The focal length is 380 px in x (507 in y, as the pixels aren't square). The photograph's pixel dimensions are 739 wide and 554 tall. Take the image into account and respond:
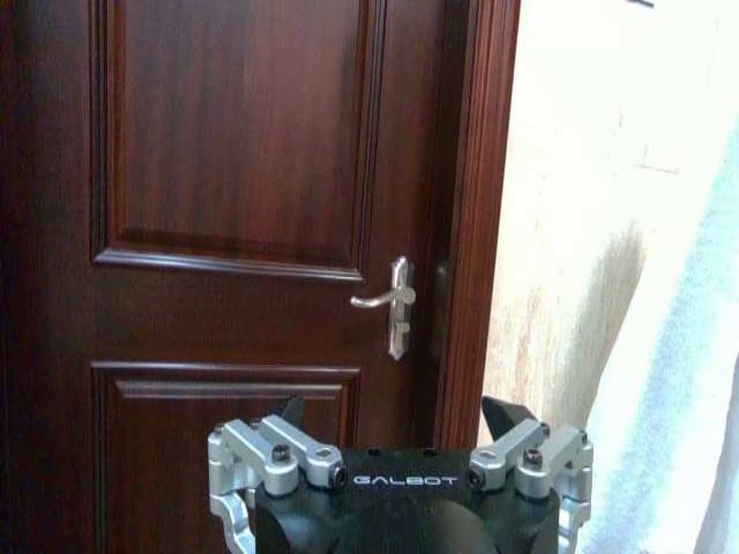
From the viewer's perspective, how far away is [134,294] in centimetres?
59.3

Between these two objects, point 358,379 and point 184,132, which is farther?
point 358,379

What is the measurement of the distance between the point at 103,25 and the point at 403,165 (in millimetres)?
488

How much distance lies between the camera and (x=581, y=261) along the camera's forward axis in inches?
26.41

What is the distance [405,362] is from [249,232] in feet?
1.07

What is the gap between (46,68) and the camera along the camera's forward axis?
544 mm

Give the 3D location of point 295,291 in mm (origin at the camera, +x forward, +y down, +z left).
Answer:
(649, 18, 140)

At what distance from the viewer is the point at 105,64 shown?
0.56 meters

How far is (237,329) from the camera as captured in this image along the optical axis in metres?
0.63

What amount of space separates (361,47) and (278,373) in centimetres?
44.5

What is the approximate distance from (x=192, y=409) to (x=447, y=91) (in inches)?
23.37

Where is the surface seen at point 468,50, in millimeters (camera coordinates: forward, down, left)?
(611, -276, -149)

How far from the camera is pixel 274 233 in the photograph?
2.092 ft

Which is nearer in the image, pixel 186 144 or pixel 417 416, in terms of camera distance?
pixel 186 144

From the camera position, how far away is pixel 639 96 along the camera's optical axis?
0.67m

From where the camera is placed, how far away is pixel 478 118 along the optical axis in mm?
597

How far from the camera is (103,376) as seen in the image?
1.944ft

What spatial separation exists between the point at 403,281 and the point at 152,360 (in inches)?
16.96

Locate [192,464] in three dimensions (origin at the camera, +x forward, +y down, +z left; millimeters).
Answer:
(636, 240, 313)

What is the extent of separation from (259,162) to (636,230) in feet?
2.24
